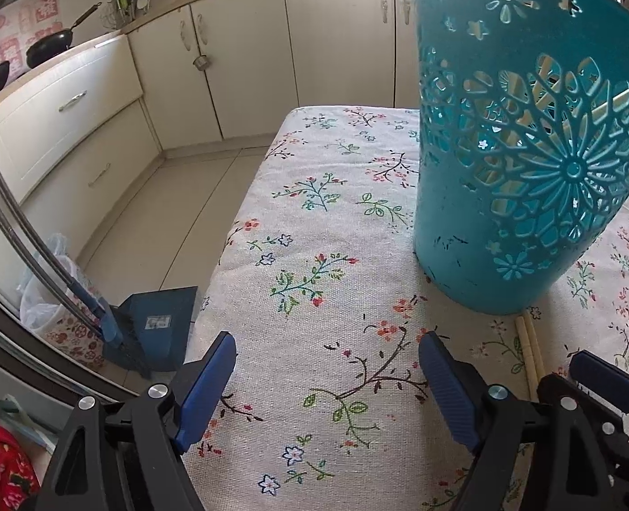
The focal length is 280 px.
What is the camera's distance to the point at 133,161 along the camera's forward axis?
1.004 meters

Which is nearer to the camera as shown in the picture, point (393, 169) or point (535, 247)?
point (535, 247)

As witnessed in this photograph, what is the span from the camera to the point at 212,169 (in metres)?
1.096

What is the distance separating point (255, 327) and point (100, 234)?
3.739ft

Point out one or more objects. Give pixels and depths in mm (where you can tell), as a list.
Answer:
- teal perforated plastic basket (538,149): 58 mm
- metal pole (23,221)
- floral tablecloth (327,239): 173 mm
- blue dustpan (157,324): 605 mm

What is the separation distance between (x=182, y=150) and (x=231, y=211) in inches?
23.80

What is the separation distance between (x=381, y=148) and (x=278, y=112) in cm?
92.6

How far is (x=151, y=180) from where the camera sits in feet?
3.713

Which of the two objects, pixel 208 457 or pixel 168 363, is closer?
pixel 208 457

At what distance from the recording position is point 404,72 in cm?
79.2

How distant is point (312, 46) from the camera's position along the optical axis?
0.772 m

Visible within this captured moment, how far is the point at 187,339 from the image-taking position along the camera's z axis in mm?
581

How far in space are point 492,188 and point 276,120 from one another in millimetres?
1119

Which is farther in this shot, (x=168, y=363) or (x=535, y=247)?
(x=168, y=363)

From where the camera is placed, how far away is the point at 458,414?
6.7 cm

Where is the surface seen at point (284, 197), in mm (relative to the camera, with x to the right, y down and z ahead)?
(-23, -43, 203)

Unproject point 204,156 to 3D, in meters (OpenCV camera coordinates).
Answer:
(-0.530, -0.475, 1.189)

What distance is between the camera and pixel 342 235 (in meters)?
0.174
